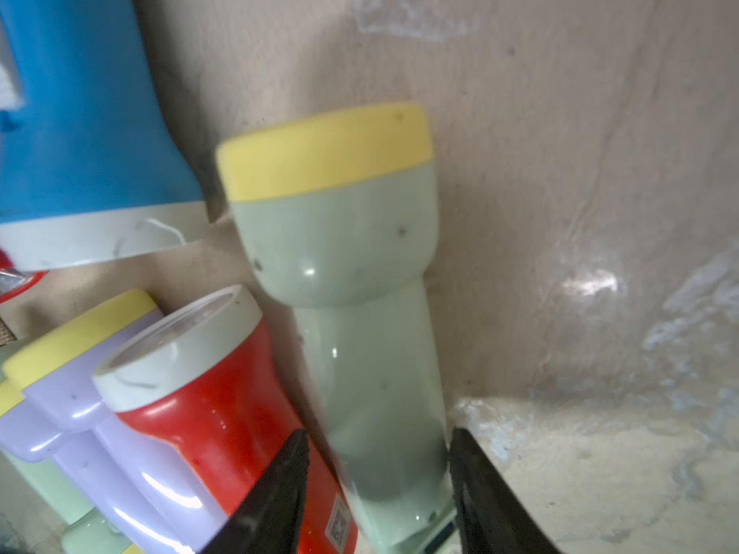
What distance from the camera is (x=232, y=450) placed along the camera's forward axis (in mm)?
99

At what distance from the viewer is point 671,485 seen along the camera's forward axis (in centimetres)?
9.7

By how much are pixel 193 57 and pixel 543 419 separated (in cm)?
15.7

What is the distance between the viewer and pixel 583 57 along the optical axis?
6.9 centimetres

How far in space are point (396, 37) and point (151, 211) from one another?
0.076m

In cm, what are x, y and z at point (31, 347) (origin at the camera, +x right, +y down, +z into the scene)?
(-11.4, 2.2, 10.9)

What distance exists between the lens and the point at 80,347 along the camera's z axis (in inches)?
4.22

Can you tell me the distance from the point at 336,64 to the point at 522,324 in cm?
8.9

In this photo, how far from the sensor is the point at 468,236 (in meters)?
0.090

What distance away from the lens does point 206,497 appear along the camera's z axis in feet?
0.414

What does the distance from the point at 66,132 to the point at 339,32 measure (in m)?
0.070

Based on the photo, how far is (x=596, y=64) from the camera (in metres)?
0.068

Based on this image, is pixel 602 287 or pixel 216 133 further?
pixel 216 133

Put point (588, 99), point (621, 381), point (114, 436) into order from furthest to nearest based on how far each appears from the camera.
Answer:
point (114, 436) > point (621, 381) > point (588, 99)

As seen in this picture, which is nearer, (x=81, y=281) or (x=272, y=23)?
(x=272, y=23)

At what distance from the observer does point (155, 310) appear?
0.424 ft

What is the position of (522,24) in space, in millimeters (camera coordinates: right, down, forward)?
(36, -54, 70)

